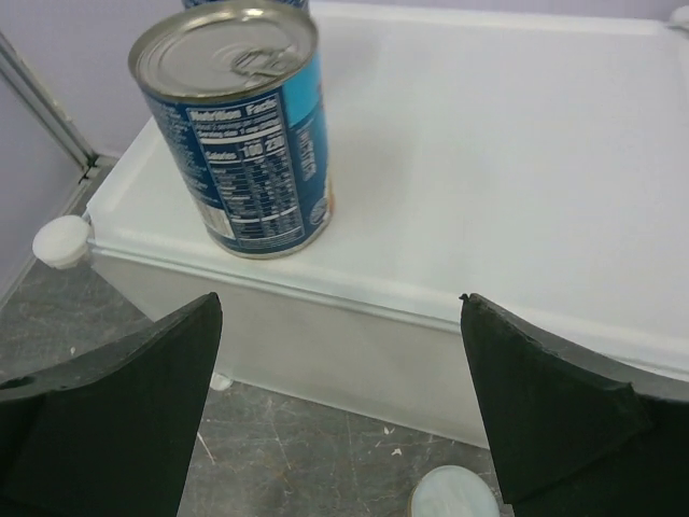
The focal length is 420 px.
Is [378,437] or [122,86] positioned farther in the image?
[122,86]

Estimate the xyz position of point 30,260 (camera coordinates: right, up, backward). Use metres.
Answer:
(-0.498, 0.000, -0.660)

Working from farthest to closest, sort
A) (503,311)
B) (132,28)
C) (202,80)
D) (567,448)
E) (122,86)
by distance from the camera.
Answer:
(122,86) → (132,28) → (202,80) → (503,311) → (567,448)

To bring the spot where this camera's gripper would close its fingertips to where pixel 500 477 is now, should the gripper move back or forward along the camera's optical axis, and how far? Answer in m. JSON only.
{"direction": "back", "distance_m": 0.036}

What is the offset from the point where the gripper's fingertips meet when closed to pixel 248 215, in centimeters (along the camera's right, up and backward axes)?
(-4.8, 4.0, -7.0)

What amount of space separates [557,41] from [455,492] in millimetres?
392

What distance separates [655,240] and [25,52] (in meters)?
0.806

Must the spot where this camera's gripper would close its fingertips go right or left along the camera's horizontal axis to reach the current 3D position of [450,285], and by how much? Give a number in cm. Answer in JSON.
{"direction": "right", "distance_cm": 6.1}

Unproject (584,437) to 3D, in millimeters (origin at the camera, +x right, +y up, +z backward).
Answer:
(42, -31, -73)

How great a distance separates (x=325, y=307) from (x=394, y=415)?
25.0cm

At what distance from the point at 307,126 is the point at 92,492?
0.164 meters

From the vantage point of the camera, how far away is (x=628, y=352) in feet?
0.671

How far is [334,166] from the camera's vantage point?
0.291 m

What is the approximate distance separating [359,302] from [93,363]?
158 mm

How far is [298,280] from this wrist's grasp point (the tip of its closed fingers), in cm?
9.7

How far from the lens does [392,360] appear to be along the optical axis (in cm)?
29.0

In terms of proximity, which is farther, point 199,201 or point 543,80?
point 543,80

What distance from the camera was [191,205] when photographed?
0.282 m

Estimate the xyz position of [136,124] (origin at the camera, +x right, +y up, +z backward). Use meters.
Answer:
(-0.343, 0.223, -0.688)

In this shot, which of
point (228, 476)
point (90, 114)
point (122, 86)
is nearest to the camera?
point (228, 476)

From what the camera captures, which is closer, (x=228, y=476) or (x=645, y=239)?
(x=645, y=239)

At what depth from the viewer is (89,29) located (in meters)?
0.548

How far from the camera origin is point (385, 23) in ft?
1.229

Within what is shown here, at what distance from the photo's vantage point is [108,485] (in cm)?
8.0

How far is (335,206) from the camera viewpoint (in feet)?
0.892

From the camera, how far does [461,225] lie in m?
0.254

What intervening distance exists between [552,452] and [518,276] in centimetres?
16.1
